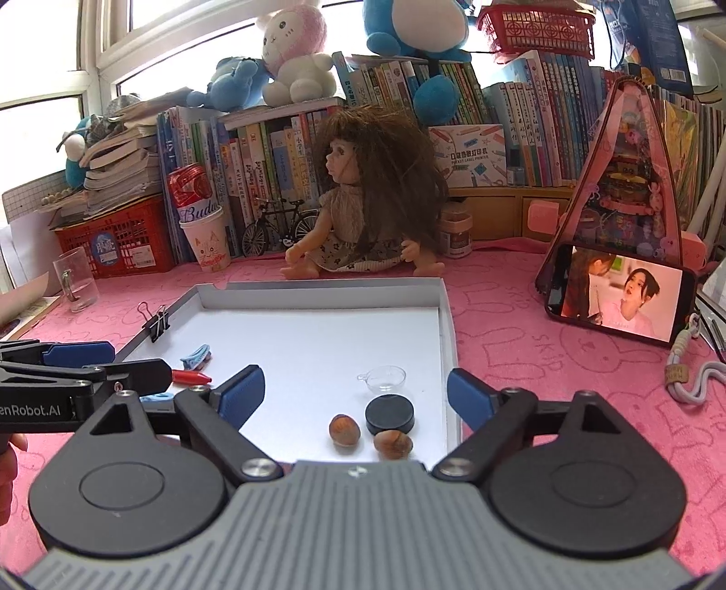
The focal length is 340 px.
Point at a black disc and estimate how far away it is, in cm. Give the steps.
Location: (389, 412)
Opposite edges: (365, 415), (413, 412)
Apparent size = sqrt((413 - 365)^2 + (415 - 412)^2) = 48 px
Physical size ≈ 3.3 cm
Depth = focal length * physical size / apparent size = 340 * 3.3 / 48 = 23.4 cm
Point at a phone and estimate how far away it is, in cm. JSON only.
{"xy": [603, 289], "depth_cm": 27.2}
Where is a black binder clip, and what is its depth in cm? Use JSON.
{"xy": [157, 322], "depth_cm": 32.0}
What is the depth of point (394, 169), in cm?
37.8
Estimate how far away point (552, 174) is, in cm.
46.4
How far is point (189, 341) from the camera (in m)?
0.34
